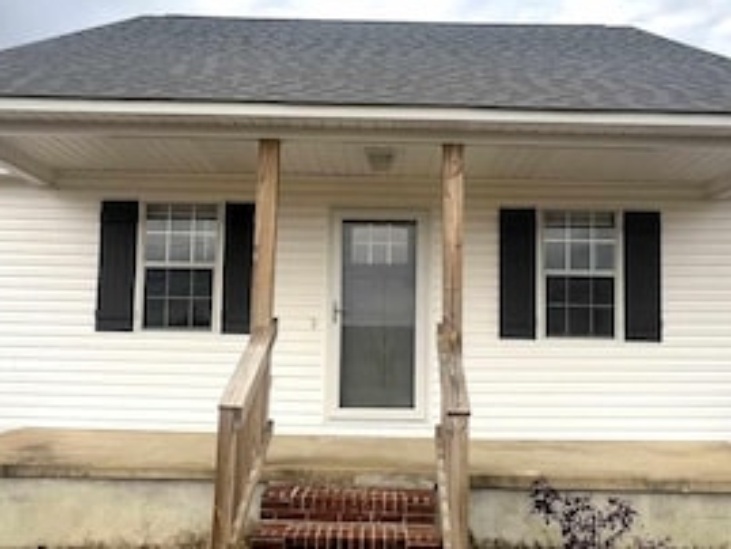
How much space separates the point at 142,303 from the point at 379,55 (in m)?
3.32

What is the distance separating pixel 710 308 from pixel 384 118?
13.4ft

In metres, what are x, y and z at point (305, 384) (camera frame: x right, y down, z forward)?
(-0.56, 1.05, 6.90)

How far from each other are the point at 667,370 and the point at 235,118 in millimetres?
4726

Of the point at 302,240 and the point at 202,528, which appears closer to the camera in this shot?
the point at 202,528

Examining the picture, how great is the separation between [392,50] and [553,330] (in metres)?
3.24

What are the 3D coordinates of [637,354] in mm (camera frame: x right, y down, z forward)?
(2650, 781, 6947)

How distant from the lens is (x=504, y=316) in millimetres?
6980

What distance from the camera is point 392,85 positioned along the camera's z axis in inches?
214

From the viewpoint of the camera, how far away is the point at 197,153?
20.8 feet

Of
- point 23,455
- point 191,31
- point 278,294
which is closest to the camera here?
point 23,455

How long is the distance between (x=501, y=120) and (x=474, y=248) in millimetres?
2220

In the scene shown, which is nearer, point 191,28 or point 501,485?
point 501,485

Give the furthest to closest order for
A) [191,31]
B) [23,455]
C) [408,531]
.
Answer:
[191,31], [23,455], [408,531]

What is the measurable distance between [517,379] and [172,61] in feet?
14.0

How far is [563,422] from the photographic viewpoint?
685 cm

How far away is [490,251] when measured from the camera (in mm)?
7070

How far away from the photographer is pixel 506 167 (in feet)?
21.2

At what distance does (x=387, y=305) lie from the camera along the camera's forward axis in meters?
7.07

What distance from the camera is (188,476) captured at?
5.00 metres

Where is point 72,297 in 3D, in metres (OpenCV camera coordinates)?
(-2.87, 0.23, 7.19)

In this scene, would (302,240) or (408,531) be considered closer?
(408,531)

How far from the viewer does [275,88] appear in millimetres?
5227
